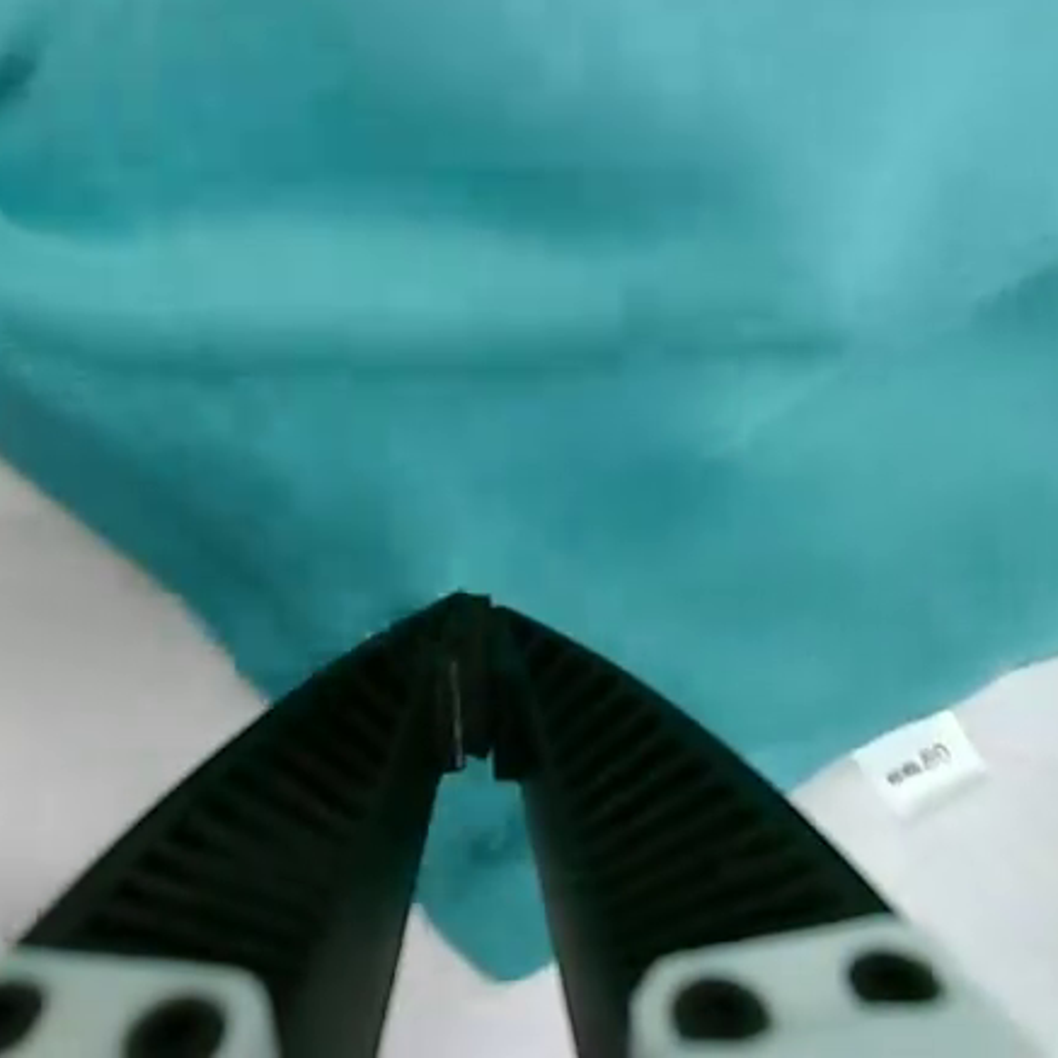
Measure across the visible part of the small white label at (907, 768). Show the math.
Actual size: about 1.6 cm
Edge pixels: (874, 789), (965, 734)
Apparent size = sqrt((965 - 874)^2 + (789 - 734)^2) = 106 px
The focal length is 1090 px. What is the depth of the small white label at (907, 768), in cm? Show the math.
Distance = focal length * actual size / apparent size = 1090 * 1.6 / 106 = 16.5 cm
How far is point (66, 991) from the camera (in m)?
0.07
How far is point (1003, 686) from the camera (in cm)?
16.1
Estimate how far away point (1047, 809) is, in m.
0.17
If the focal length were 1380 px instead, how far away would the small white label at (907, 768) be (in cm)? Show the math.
Distance = focal length * actual size / apparent size = 1380 * 1.6 / 106 = 20.8 cm
